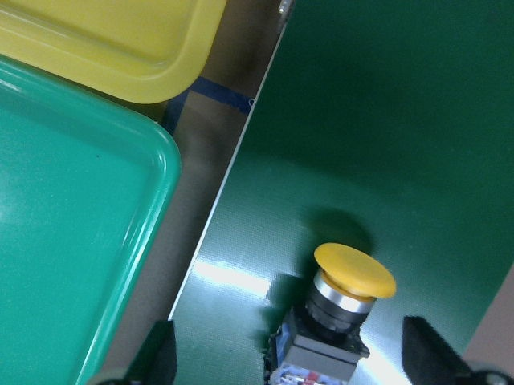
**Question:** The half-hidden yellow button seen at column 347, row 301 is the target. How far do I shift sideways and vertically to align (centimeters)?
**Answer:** 2.6 cm to the right and 1.1 cm up

